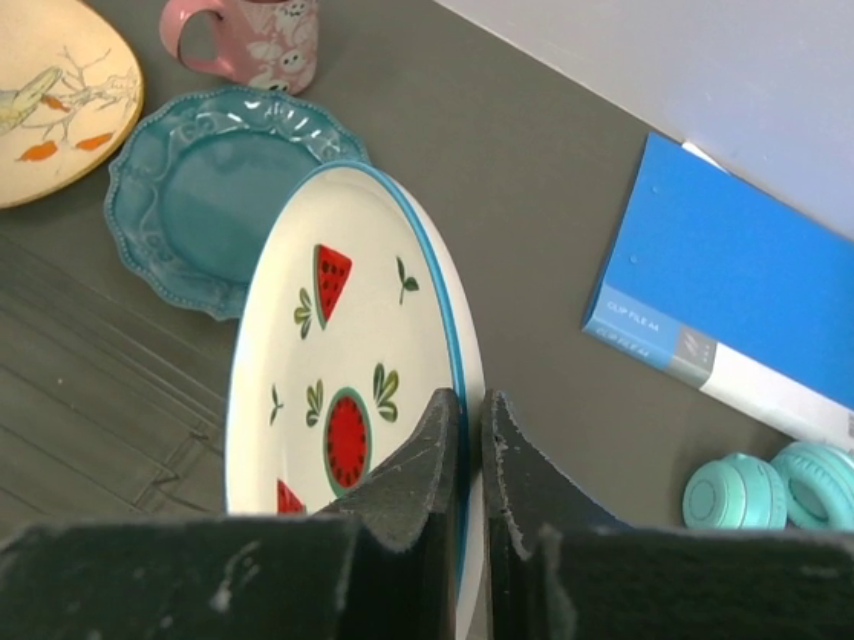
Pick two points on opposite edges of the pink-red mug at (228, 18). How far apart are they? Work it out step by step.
Physical size ≈ 11.1 cm
Opposite edges: (161, 17), (317, 20)
Apparent size = √((317 − 161)² + (20 − 17)²) = 156 px
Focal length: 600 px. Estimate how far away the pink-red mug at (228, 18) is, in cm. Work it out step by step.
Distance = focal length × physical size ÷ apparent size = 600 × 11.1 ÷ 156 = 42.7 cm
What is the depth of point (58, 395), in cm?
41.8
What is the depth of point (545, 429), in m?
0.512
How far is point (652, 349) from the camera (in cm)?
54.7
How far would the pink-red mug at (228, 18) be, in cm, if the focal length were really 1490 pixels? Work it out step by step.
Distance = focal length × physical size ÷ apparent size = 1490 × 11.1 ÷ 156 = 106.0 cm
